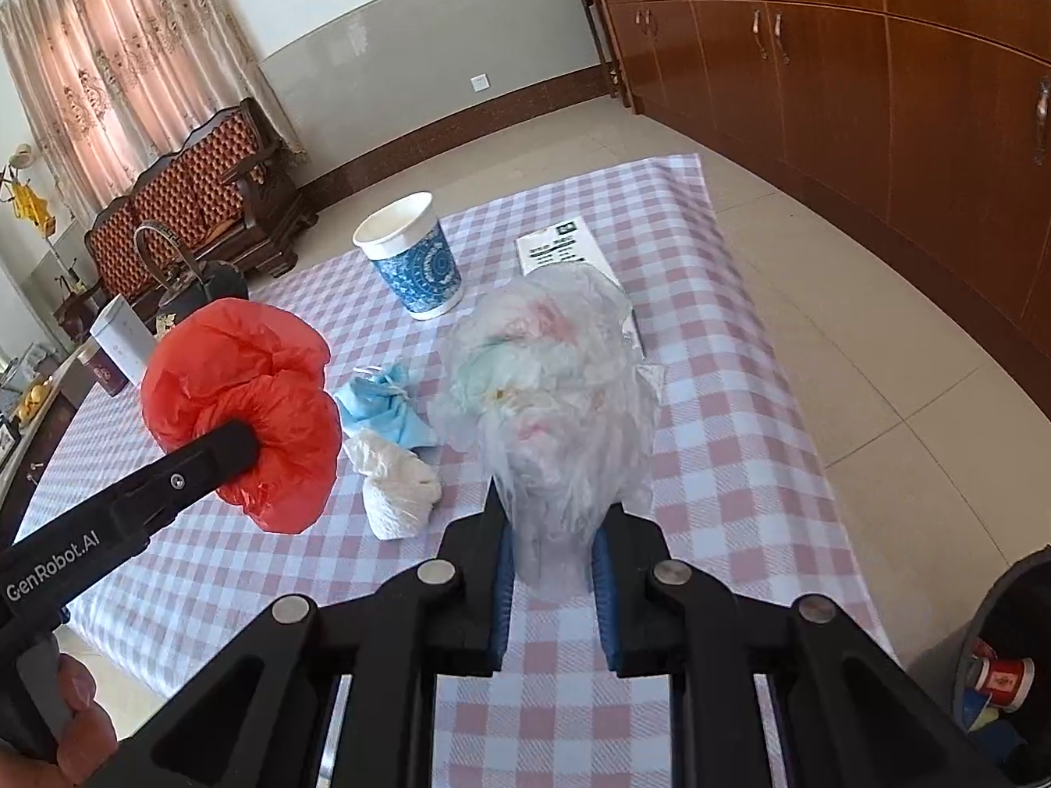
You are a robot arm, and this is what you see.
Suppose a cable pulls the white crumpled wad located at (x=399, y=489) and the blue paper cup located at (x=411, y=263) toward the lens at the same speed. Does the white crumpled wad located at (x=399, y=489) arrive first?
Yes.

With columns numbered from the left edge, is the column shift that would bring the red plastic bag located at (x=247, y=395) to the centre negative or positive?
Positive.

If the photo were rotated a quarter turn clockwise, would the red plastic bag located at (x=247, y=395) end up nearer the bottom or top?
Top.

